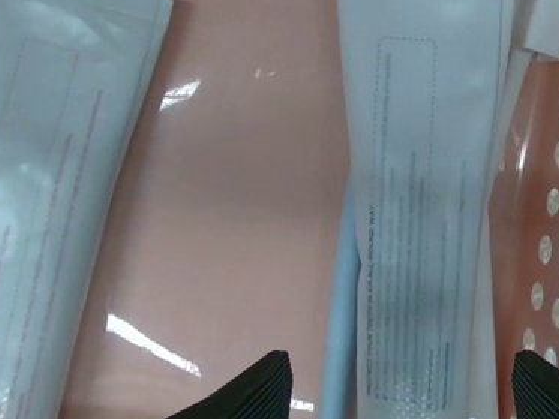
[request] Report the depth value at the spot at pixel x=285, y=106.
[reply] 20.1 cm.
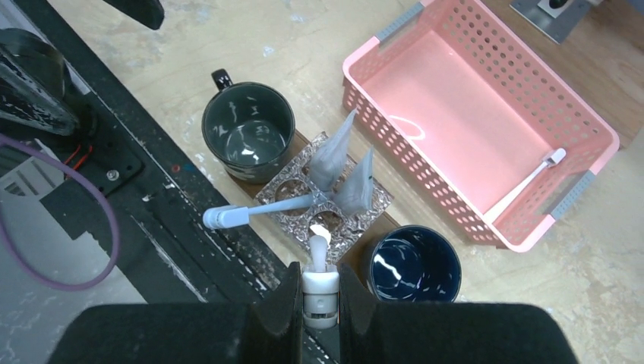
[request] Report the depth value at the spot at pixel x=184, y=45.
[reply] 45.9 cm.
